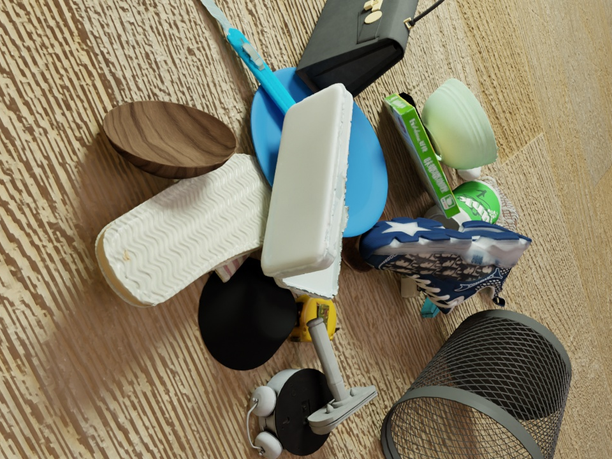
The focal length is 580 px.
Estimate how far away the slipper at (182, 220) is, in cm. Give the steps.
Edge pixels: (105, 279), (268, 187)
Actual size across the line of sight ≈ 18.6 cm
Apparent size = √((268 − 105)² + (279 − 187)²) = 187 px
Depth = focal length × actual size ÷ apparent size = 580 × 18.6 ÷ 187 = 57.7 cm
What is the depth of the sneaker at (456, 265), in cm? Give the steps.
Edge pixels: (361, 236), (530, 245)
Actual size across the line of sight ≈ 23.5 cm
Apparent size = √((530 − 361)² + (245 − 236)²) = 169 px
Depth = focal length × actual size ÷ apparent size = 580 × 23.5 ÷ 169 = 80.7 cm
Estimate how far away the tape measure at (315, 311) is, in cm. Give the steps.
Edge pixels: (293, 328), (338, 328)
Actual size across the line of sight ≈ 5.4 cm
Apparent size = 338 − 293 = 45 px
Depth = focal length × actual size ÷ apparent size = 580 × 5.4 ÷ 45 = 69.6 cm
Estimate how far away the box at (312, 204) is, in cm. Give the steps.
Edge pixels: (326, 88), (300, 294)
Actual size across the line of sight ≈ 22.1 cm
Apparent size = √((326 − 300)² + (294 − 88)²) = 208 px
Depth = focal length × actual size ÷ apparent size = 580 × 22.1 ÷ 208 = 61.6 cm
